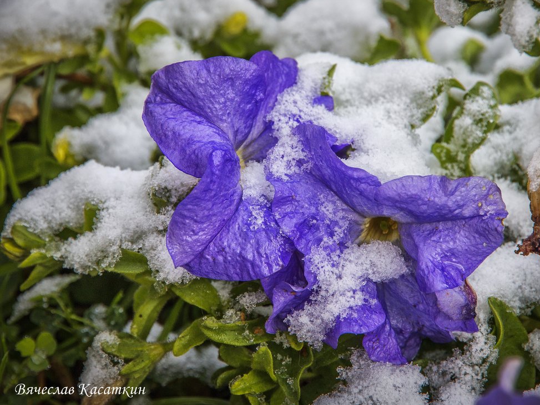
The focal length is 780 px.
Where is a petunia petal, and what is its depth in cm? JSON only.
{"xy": [442, 198], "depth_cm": 22.2}
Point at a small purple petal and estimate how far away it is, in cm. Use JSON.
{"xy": [205, 208], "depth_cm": 22.6}
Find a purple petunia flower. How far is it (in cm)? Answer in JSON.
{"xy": [395, 218], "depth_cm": 23.7}
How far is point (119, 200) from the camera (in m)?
0.264
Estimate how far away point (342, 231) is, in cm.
23.8
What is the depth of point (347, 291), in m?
0.232
